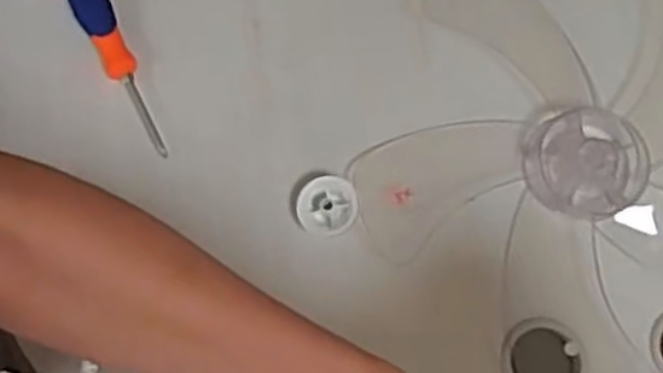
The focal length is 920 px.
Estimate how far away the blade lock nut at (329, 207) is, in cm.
75.9
